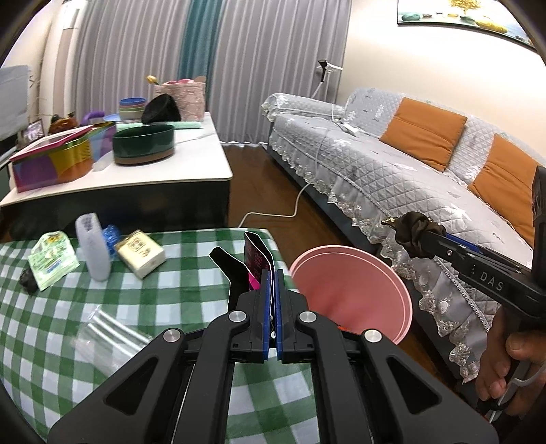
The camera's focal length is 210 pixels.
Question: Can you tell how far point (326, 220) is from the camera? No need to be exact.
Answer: 1056 mm

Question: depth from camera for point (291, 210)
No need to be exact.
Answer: 1090 mm

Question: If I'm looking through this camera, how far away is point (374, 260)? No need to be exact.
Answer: 418 mm

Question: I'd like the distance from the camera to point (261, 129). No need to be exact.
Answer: 2137 mm

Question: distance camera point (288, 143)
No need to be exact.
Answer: 1319 mm

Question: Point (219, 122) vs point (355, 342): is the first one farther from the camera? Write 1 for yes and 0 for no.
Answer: 1

